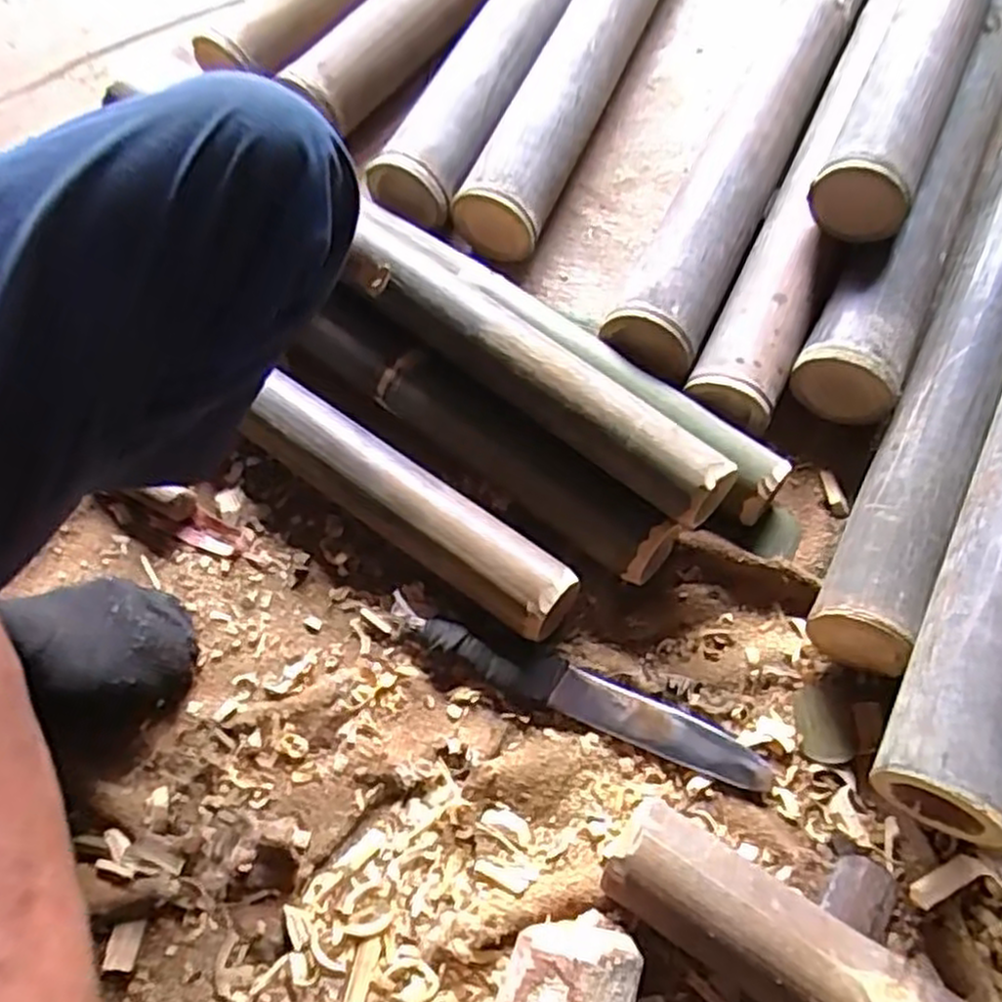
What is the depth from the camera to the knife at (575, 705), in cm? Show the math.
Edge pixels: (418, 634), (773, 772)
Real size across the view ~ 26.6 cm
Size in pixels = sqrt((773 - 418)**2 + (772 - 634)**2) = 381 px
Focal length ~ 770 px
Distance from the camera = focal length * real size / size in pixels = 770 * 26.6 / 381 = 53.8 cm
